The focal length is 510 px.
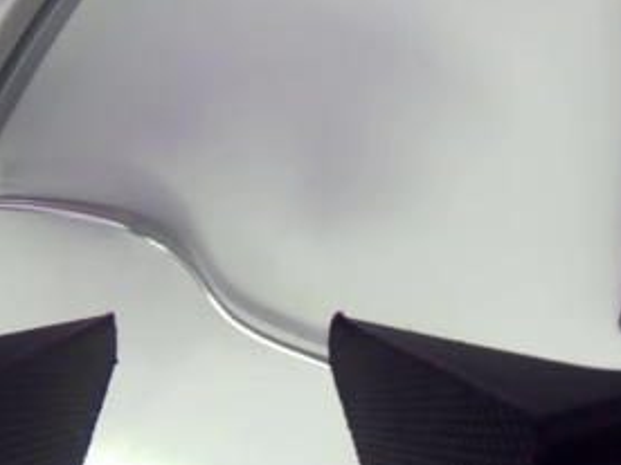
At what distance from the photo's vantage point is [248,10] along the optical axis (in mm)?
155

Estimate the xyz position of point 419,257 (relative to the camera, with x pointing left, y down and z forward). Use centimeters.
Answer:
(-3.7, 0.9, 17.3)

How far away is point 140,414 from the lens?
147 millimetres

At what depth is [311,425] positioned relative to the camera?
6.42 inches

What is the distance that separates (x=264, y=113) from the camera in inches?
6.16

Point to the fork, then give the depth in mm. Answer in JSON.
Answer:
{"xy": [176, 248], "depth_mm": 149}

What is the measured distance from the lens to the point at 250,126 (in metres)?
0.15

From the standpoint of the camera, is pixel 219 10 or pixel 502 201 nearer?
pixel 219 10

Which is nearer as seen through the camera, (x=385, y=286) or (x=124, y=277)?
(x=124, y=277)

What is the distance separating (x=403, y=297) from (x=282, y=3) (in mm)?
107

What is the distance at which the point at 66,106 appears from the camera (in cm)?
13.9

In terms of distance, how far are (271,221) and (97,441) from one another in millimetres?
90

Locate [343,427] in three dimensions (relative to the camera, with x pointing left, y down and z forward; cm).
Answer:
(-1.3, 6.7, 16.6)

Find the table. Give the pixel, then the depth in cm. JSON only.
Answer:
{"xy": [433, 41], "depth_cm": 17.4}

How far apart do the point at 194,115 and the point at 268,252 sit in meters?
0.05

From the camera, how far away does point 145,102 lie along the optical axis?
0.15 meters

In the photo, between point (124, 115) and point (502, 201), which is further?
point (502, 201)

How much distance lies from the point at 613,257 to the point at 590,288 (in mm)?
20

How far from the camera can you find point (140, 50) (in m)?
0.14
